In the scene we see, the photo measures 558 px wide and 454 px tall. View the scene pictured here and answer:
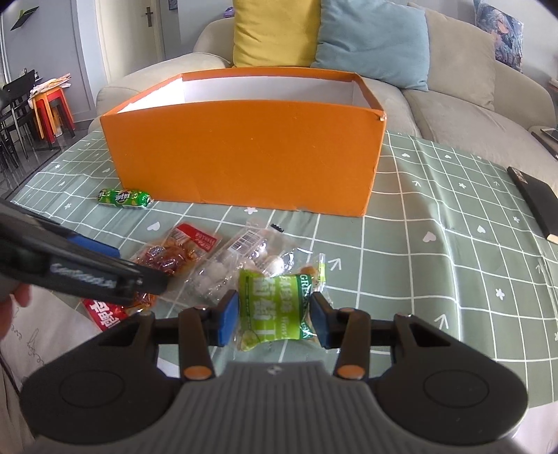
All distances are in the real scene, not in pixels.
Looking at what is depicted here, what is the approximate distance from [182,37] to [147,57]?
1.336m

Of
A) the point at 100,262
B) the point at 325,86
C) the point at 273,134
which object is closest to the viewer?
the point at 100,262

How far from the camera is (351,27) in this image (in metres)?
0.699

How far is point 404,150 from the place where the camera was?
37.9cm

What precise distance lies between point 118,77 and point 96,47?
43.9cm

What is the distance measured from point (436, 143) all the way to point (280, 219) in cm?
38.3

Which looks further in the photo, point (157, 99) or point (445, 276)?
point (157, 99)

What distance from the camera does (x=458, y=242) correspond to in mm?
236

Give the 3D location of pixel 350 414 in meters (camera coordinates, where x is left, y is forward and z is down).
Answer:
(-0.015, 0.041, 0.035)

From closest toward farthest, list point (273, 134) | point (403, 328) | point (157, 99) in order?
point (403, 328)
point (273, 134)
point (157, 99)

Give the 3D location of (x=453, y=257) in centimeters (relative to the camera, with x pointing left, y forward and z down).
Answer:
(-18.1, 22.1, 2.2)

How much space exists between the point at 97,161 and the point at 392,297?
0.512 meters

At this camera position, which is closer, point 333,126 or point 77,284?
point 77,284

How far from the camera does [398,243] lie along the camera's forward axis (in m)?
0.236

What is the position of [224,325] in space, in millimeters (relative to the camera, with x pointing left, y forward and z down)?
(20, 96, 35)

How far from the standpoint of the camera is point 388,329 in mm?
83

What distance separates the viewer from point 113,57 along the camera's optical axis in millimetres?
1599

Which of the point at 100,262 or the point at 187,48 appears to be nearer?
the point at 100,262

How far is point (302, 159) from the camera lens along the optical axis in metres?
0.228

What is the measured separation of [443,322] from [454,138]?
497 mm

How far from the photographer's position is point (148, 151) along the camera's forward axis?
0.243 metres

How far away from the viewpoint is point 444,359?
0.178 ft

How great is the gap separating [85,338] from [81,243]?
0.266ft
